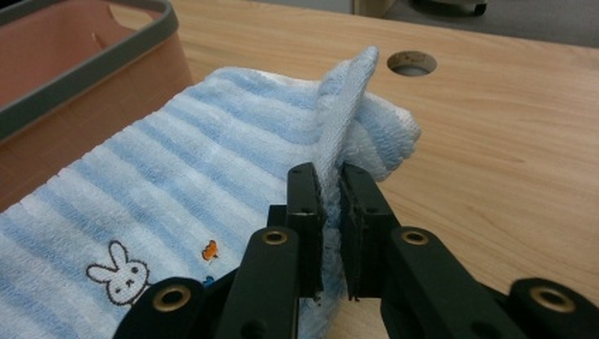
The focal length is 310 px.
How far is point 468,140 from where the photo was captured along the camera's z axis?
240mm

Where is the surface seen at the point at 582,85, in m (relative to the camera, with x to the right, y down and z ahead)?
(0.248, -0.073, 0.267)

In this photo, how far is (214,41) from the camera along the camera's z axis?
401 mm

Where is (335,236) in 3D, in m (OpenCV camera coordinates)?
(0.011, 0.020, 0.091)

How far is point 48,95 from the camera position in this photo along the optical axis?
0.640 feet

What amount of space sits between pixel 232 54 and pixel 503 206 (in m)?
0.321

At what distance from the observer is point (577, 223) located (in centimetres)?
18.7

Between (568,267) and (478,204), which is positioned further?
(478,204)

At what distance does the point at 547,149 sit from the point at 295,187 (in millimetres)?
231

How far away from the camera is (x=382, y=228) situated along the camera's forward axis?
0.245ft

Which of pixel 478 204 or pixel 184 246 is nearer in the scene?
pixel 184 246

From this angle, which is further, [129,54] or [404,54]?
[404,54]

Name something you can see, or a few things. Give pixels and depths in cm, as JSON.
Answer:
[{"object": "towel", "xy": [175, 177], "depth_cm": 16.5}]

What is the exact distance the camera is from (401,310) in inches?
2.62

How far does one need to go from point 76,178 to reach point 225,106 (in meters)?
0.086

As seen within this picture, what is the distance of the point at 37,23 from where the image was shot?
320 mm

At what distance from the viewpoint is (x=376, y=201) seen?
0.263 ft

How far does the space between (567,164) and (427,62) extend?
157mm
